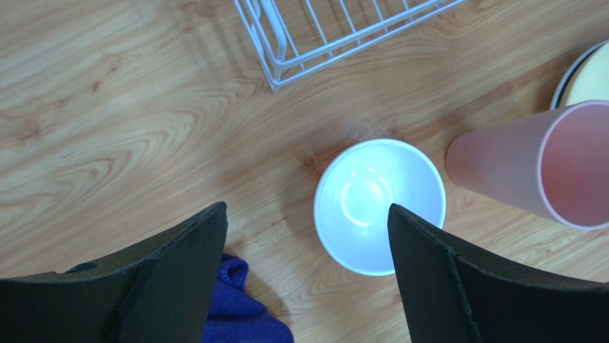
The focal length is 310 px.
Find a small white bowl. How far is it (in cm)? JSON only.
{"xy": [379, 203], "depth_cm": 30.5}
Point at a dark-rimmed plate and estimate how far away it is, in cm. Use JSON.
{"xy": [564, 80], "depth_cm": 31.4}
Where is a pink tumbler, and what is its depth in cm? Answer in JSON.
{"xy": [528, 168], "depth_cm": 20.8}
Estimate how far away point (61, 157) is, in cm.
27.6
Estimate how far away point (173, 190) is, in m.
0.291
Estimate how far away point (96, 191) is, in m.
0.282
